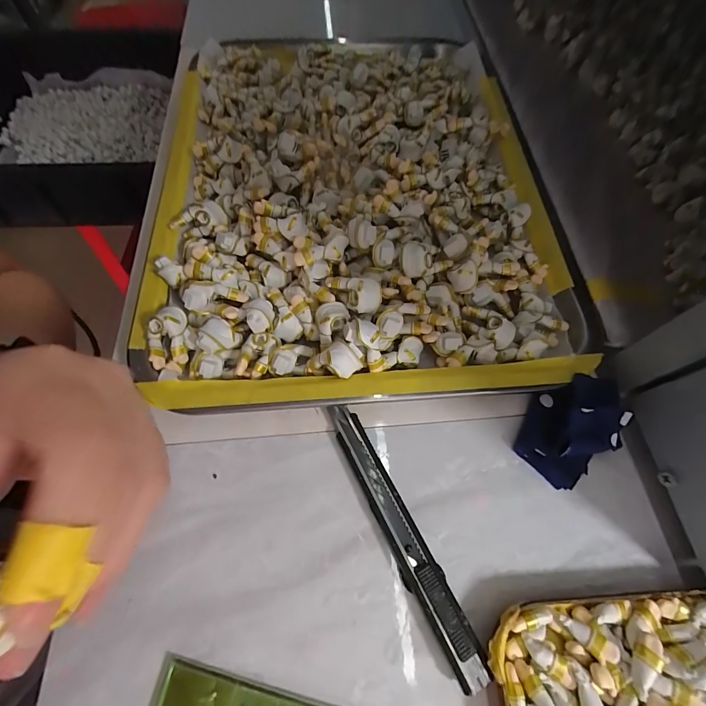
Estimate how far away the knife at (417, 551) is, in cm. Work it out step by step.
Edges: (329, 405), (483, 688)
True size parallel to the image plane ≈ 15.4 cm
Apparent size = sqrt((483 - 329)^2 + (688 - 405)^2) = 322 px
Focal length ≈ 350 px
Depth = focal length * true size / apparent size = 350 * 15.4 / 322 = 16.7 cm
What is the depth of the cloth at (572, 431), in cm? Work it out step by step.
Edges: (523, 460), (615, 382)
True size parallel to the image plane ≈ 6.3 cm
Apparent size = sqrt((615 - 523)^2 + (460 - 382)^2) = 121 px
Depth = focal length * true size / apparent size = 350 * 6.3 / 121 = 18.2 cm
